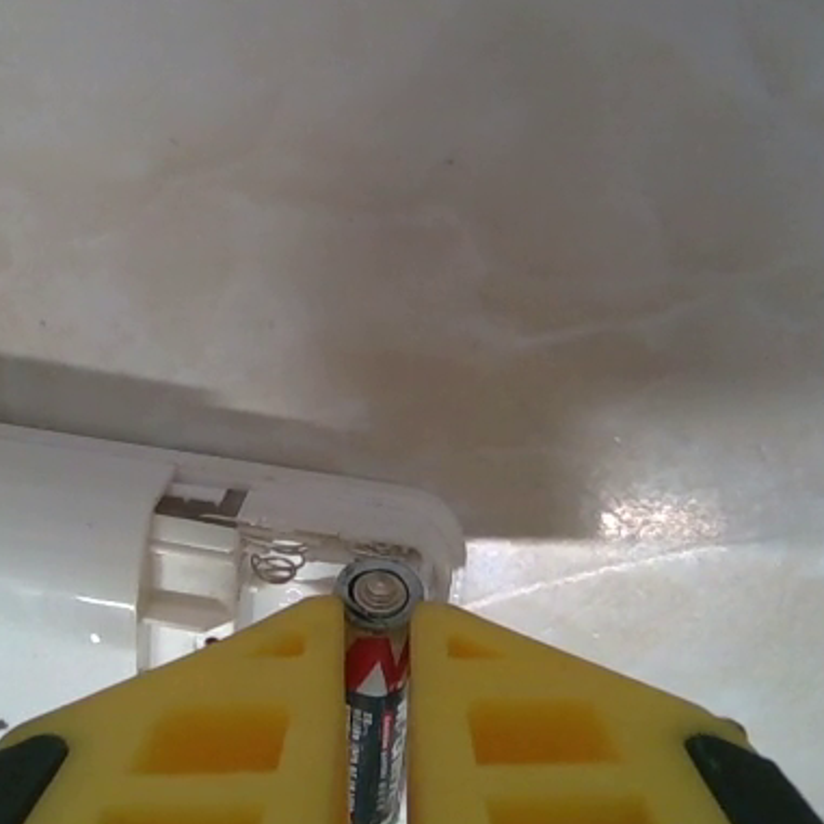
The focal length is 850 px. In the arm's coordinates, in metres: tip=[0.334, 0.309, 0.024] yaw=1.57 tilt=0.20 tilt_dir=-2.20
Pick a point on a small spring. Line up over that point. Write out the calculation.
Small spring: pixel (280, 559)
Going straight down, the gripper lands at: (397, 560)
Offset right in the picture ≈ -0.012 m
Offset up in the picture ≈ 0.008 m
Picture right, in the arm's axes = (cos(yaw), sin(yaw)) = (cos(1.57), sin(1.57)) = (0.001, 1.000)
Picture up, in the arm's axes = (-sin(yaw), cos(yaw)) = (-1.000, 0.001)
Move = offset right × picture right + offset up × picture up = -0.012 × (0.001, 1.000) + 0.008 × (-1.000, 0.001) = (-0.008, -0.012) m
New position = tip + move = (0.334, 0.309) + (-0.008, -0.012) = (0.326, 0.297) m
Length of the move = √((-0.008)² + (-0.012)²) = 0.014 m
Lined up before the move (within 0.02 m)? 0.014 < 0.02, so yes
